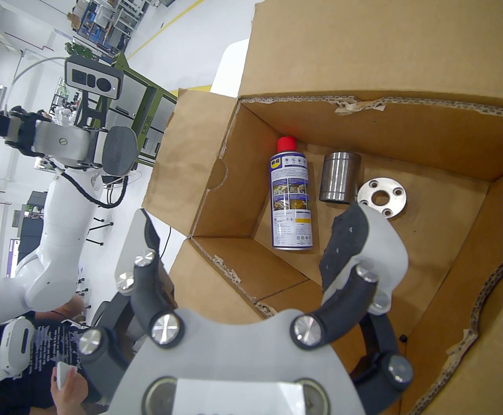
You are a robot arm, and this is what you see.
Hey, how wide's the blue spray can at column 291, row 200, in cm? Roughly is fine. Somewhere near 6 cm.
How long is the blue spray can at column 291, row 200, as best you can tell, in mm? 189 mm or so.
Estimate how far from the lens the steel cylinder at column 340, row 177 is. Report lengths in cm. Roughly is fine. Roughly 26 cm from the viewpoint.
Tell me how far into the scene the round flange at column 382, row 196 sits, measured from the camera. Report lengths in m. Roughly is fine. Approximately 0.26 m.
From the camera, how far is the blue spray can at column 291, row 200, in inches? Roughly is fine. That's 11 in.
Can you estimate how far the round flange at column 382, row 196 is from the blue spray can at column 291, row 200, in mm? approx 130 mm
